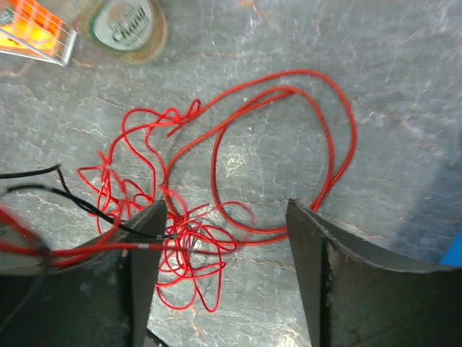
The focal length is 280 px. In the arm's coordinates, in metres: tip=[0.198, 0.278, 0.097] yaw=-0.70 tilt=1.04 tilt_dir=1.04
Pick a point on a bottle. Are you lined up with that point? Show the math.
Bottle: at (128, 28)
Spot straight below the gripper: (255, 209)
Gap right in the image ≈ -0.084 m
Gap up in the image ≈ 0.138 m
Image right, in the arm's axes = (cos(yaw), sin(yaw)) = (cos(-0.70), sin(-0.70)) = (0.765, -0.644)
Image up, in the arm's axes = (-sin(yaw), cos(yaw)) = (0.644, 0.765)
Move = gap right × image right + gap up × image up = -0.084 × (0.765, -0.644) + 0.138 × (0.644, 0.765) = (0.025, 0.160) m
New position = tip + move = (0.198, 0.278) + (0.025, 0.160) = (0.223, 0.438) m
Length of the move = √(0.025² + 0.160²) = 0.162 m
Lined up (within 0.02 m)? 0.162 ≥ 0.02, so no
